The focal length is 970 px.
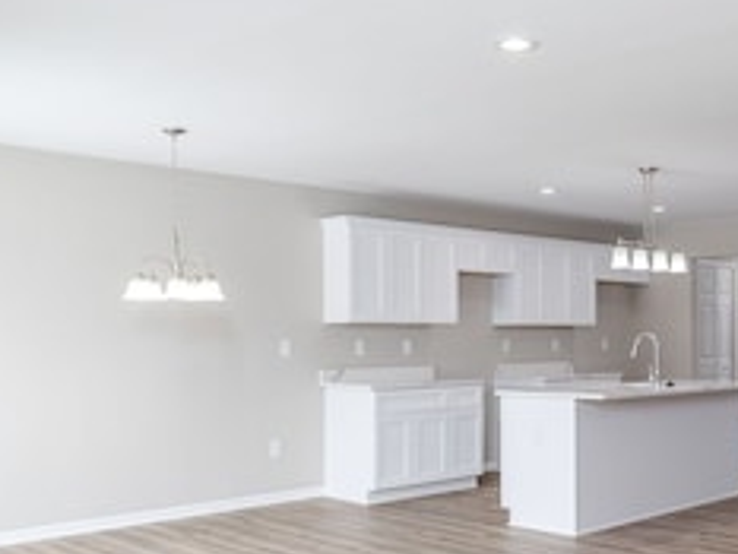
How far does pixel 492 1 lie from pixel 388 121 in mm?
2011

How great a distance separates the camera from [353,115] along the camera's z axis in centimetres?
534

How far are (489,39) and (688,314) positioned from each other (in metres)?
7.12

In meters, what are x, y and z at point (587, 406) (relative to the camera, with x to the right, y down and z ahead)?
(1.40, 0.82, 5.99)

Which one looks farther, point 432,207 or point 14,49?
point 432,207

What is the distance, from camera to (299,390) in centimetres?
770

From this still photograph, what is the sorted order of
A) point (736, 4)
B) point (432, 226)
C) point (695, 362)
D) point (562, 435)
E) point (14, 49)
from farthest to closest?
1. point (695, 362)
2. point (432, 226)
3. point (562, 435)
4. point (14, 49)
5. point (736, 4)

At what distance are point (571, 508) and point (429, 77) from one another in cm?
290

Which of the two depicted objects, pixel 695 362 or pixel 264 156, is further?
pixel 695 362

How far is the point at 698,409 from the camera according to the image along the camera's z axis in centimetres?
679

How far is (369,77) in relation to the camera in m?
4.58

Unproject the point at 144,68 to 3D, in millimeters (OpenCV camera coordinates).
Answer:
(-943, -901, 4542)

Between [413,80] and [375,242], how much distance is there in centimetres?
324

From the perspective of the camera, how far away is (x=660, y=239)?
10.1 meters

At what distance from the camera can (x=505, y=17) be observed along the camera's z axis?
12.0ft

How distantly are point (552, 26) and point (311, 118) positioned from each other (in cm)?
199

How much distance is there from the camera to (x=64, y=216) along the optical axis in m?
6.66

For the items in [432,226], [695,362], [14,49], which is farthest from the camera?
[695,362]

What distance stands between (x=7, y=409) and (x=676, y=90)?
4414 mm

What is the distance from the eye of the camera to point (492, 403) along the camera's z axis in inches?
354

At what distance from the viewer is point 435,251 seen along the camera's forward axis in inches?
322

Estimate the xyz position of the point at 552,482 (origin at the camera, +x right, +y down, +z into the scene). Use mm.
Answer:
(1190, 1320, 6059)

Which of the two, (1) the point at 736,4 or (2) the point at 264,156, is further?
(2) the point at 264,156
